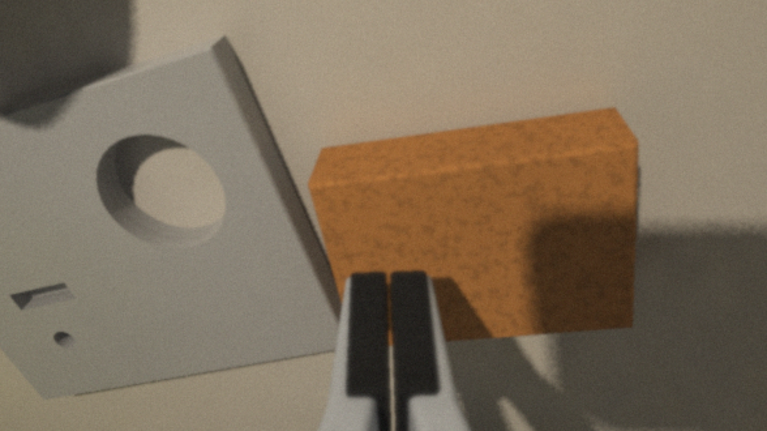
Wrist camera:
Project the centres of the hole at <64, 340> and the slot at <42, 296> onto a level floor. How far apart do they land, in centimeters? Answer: 1.5 cm
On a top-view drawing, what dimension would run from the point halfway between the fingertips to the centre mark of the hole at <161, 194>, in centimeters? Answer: 5.3 cm
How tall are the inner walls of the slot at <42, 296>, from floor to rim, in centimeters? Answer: 0.5 cm
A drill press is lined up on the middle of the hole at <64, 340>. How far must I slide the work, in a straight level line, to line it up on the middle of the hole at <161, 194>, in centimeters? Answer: 5.9 cm
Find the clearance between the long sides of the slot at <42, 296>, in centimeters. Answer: 0.5 cm
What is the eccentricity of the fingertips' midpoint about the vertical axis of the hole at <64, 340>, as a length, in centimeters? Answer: 9.7 cm
